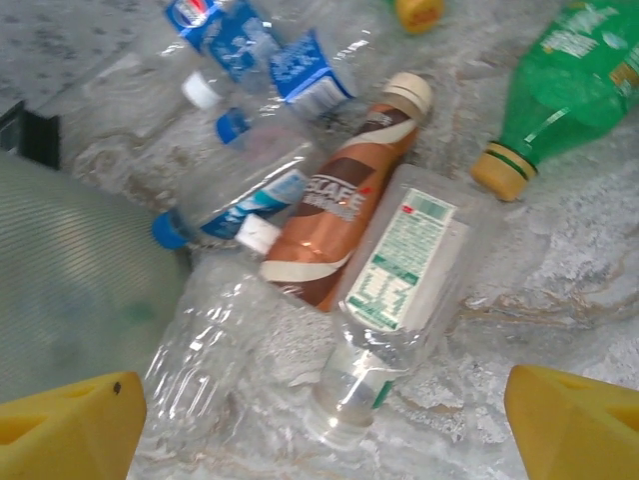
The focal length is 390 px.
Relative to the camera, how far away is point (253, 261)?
1.045ft

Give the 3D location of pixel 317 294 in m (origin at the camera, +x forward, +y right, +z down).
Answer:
(0.228, -0.002, 0.032)

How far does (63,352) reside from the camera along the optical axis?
0.235 m

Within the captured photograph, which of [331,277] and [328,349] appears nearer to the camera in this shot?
[331,277]

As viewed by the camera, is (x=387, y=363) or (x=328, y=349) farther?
(x=328, y=349)

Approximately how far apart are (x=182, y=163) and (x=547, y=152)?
12.35 inches

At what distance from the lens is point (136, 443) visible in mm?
91

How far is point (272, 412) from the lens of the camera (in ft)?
0.938

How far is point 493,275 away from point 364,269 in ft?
0.280

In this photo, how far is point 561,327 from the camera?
215 millimetres

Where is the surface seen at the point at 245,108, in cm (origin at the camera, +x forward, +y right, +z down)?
(30.4, -5.9, -10.3)

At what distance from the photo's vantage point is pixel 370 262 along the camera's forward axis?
20.9 centimetres

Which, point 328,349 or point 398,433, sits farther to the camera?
point 328,349

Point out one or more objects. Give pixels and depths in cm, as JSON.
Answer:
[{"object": "green-and-white label", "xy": [396, 290], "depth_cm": 20.1}, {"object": "brown bottle", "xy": [339, 205], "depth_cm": 23.1}]

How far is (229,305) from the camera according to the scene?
0.318 m

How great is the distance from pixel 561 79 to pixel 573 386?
0.168 meters

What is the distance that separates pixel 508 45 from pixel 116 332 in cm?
33.0

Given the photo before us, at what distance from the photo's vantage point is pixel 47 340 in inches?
8.84
